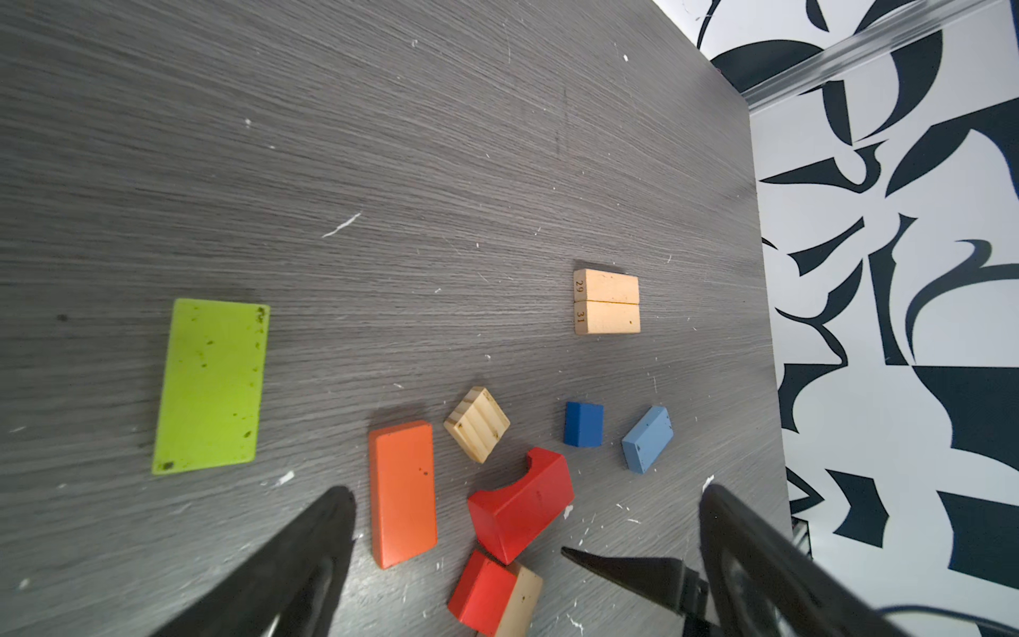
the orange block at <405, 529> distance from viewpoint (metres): 0.178
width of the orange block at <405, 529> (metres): 0.031
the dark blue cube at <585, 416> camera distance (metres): 0.271
